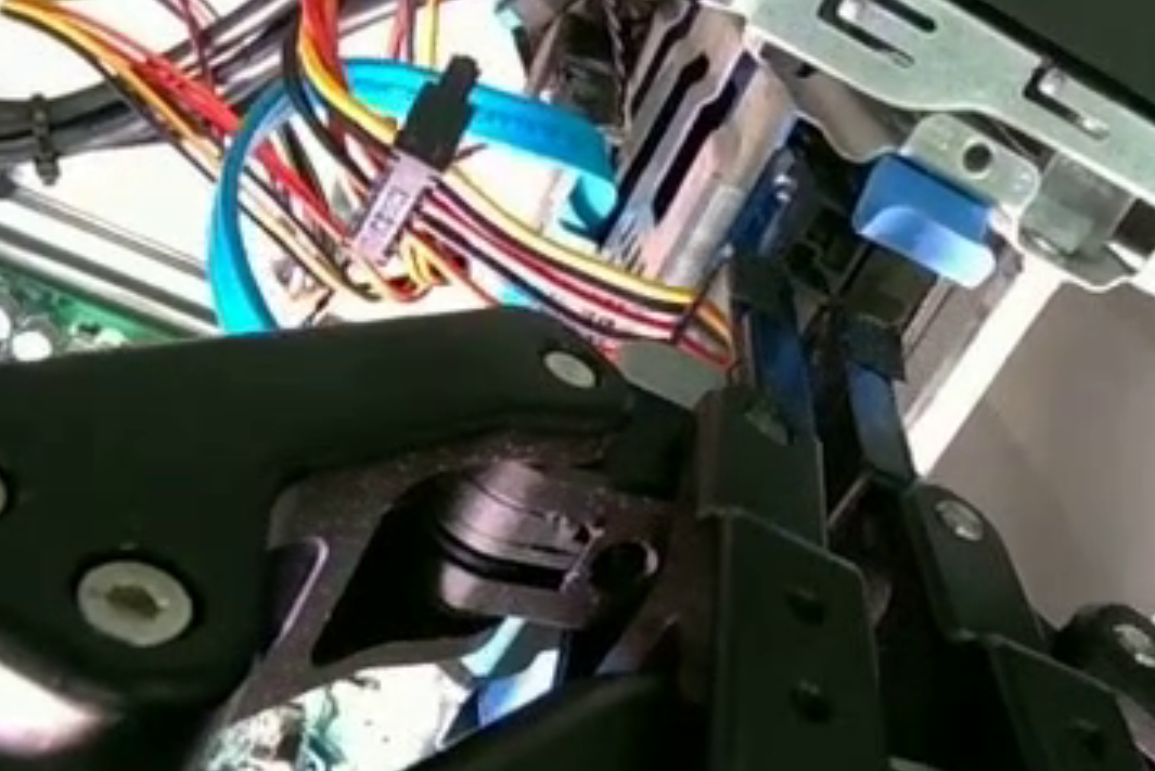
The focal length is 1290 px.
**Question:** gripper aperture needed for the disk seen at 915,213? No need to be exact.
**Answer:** 1 cm

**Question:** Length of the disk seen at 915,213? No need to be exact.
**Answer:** 2 cm

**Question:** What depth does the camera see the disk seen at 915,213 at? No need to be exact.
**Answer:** 15 cm

